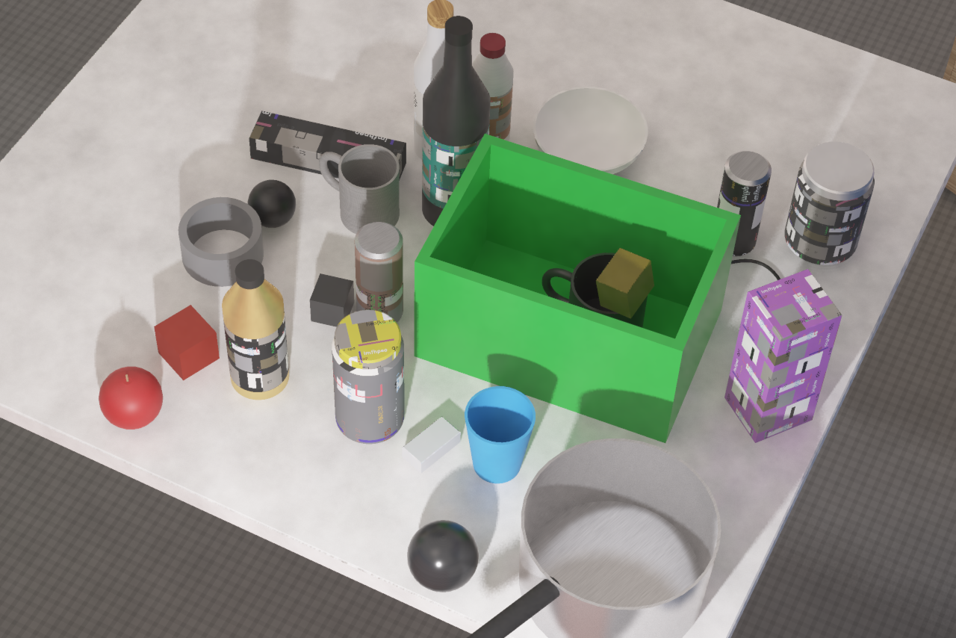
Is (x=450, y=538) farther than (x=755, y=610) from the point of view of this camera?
No

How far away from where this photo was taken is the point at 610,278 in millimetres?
2163

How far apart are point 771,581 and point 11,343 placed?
132.5cm

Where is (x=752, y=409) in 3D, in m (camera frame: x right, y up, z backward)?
(0.298, -0.099, -2.170)

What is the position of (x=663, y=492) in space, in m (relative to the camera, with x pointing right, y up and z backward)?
(0.195, -0.182, -2.098)

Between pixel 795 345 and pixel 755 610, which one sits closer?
pixel 795 345

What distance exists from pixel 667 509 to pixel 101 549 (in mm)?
1239

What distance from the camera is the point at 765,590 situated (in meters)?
3.06

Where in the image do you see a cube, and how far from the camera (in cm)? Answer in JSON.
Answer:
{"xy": [331, 299], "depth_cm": 224.9}

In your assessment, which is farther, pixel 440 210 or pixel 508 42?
pixel 508 42

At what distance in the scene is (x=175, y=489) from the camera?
2.15m

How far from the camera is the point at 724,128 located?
8.134ft

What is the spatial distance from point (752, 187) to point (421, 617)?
3.421 ft

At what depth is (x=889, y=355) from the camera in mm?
3334

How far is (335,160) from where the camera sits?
233.5cm

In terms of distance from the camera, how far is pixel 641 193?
2187 millimetres

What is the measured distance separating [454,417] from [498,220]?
25.5 centimetres

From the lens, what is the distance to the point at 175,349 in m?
2.19

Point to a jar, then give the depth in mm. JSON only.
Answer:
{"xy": [368, 376], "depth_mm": 2073}
